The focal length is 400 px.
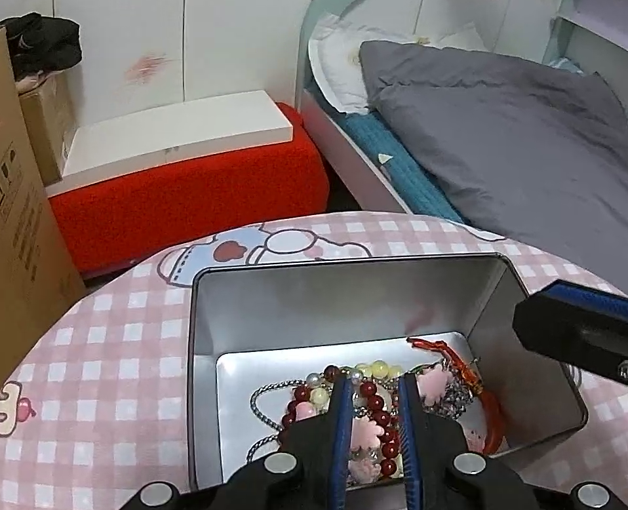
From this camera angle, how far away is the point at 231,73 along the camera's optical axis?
1173mm

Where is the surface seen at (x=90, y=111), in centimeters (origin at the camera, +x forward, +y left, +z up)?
(106.0, 70.2, 44.5)

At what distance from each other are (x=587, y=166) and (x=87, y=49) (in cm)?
138.1

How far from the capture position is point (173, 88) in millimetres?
1134

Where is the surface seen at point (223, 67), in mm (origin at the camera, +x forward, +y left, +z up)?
(1149, 295, 581)

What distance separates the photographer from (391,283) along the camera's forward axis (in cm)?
18.1

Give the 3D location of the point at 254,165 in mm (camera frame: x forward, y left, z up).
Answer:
(1029, 156, 231)

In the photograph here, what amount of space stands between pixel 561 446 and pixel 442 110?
0.889 meters

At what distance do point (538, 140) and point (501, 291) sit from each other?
2.893 ft

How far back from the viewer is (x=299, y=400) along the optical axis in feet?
0.591

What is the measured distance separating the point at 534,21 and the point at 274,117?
1.191m

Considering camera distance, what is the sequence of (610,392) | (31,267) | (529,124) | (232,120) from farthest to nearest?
(232,120)
(529,124)
(31,267)
(610,392)

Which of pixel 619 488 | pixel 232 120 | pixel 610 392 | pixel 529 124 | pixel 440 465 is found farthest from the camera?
pixel 232 120

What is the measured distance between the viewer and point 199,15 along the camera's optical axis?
1.004 metres

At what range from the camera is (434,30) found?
4.138 feet

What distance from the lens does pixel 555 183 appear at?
2.451 feet

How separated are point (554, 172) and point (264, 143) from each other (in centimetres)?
72.0

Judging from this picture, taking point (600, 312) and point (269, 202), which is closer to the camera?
point (600, 312)

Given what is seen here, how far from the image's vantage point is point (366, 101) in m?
1.044

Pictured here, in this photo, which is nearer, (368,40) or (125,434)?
(125,434)

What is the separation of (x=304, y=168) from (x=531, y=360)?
98.8 cm

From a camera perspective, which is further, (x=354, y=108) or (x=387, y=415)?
(x=354, y=108)

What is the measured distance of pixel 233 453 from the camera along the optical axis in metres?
0.168
